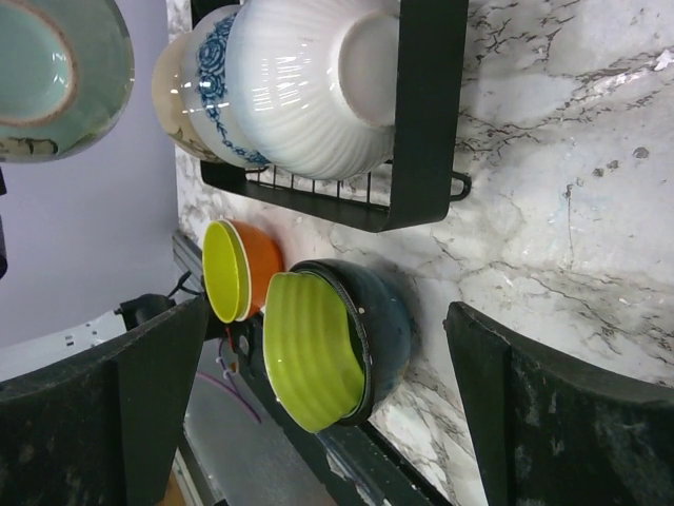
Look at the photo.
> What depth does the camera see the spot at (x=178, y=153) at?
Estimated at 29.5 inches.
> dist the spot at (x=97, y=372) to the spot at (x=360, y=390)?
That's roughly 8.2 inches.
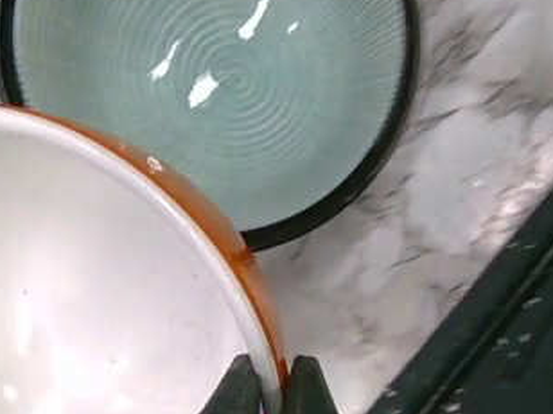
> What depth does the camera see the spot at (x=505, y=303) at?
Estimated at 10.6 inches.
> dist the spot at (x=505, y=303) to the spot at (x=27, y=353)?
That's roughly 7.0 inches.
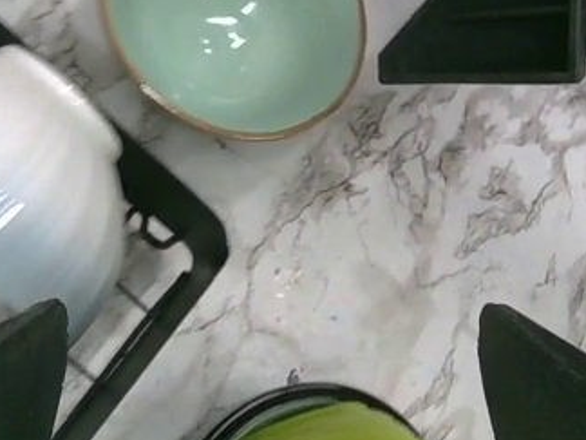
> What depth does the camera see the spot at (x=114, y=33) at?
Estimated at 10.8 inches.
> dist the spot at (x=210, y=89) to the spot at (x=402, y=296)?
That's roughly 5.8 inches.
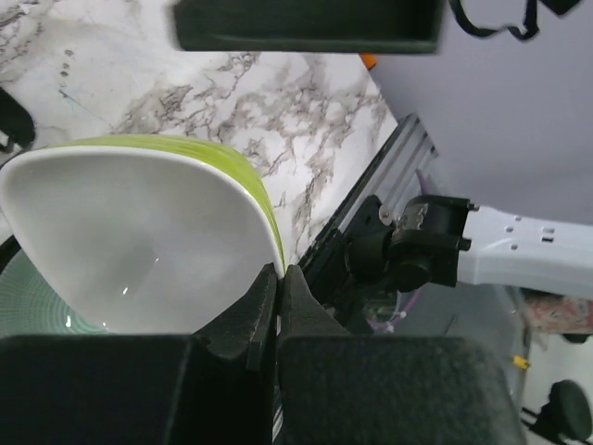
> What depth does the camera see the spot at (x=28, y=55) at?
Estimated at 10.4 inches.
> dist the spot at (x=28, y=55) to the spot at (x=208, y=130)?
That's roughly 5.8 inches.
